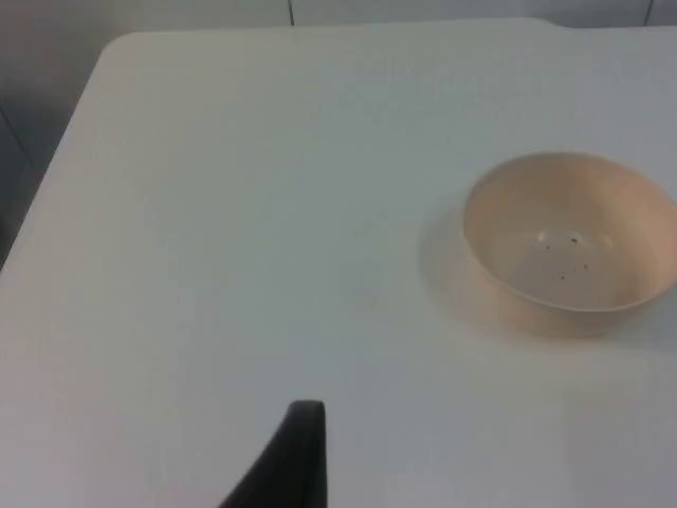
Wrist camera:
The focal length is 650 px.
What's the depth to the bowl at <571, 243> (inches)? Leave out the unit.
20

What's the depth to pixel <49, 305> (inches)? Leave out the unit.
20

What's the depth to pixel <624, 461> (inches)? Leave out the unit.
16

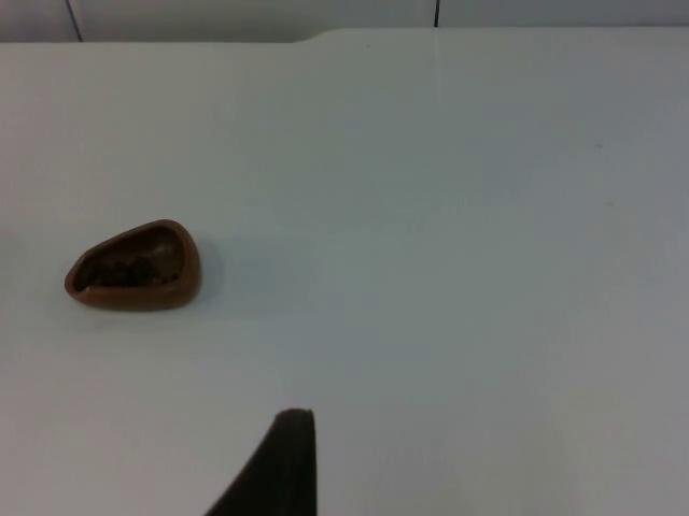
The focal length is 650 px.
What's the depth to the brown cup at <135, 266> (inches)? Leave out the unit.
20

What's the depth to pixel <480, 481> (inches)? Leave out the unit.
16

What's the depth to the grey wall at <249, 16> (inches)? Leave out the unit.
28

